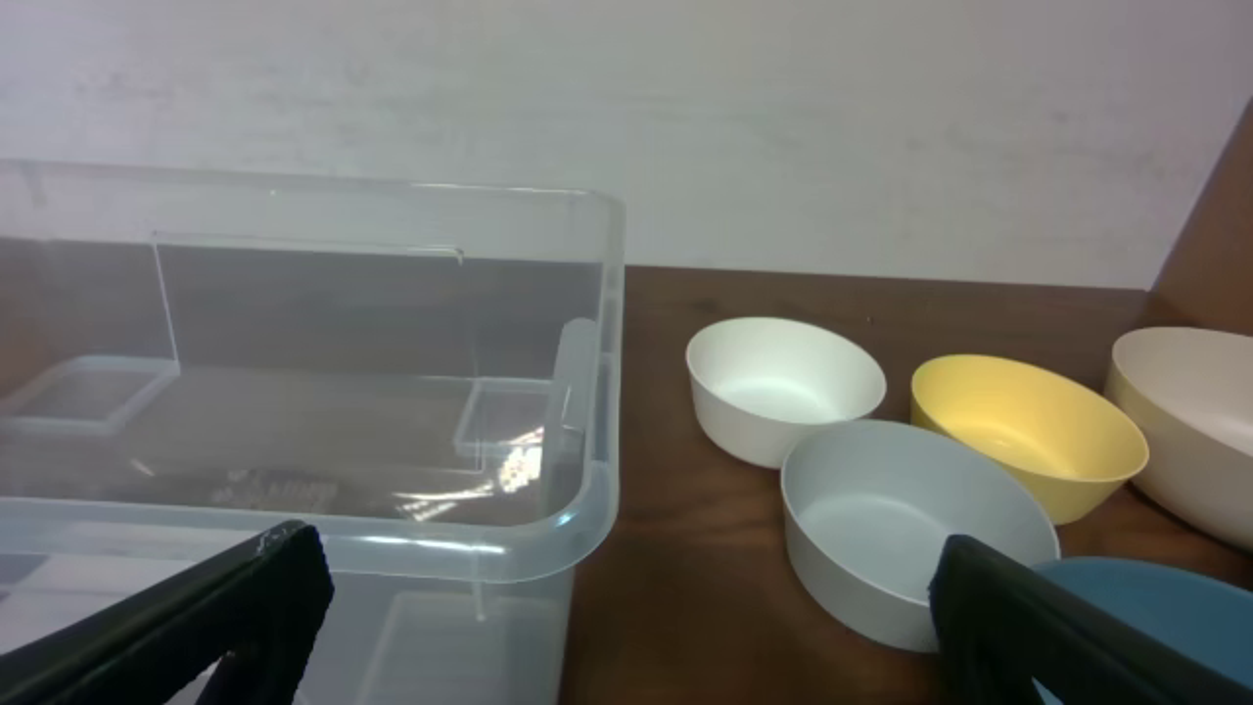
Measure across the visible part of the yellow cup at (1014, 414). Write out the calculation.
Physical size ≈ 11.7 cm
Edges: (935, 358), (1117, 487)
Size in pixels = √((1117 − 935)² + (487 − 358)²) = 223 px
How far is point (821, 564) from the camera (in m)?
0.273
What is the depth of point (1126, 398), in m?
0.349
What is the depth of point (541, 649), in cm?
26.7
